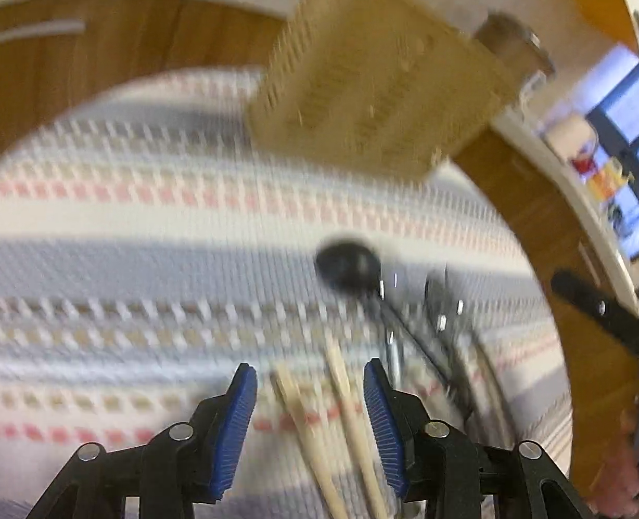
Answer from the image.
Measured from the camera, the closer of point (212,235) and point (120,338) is point (120,338).
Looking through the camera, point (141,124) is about 7.2 in away.
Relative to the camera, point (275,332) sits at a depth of 6.2 in.
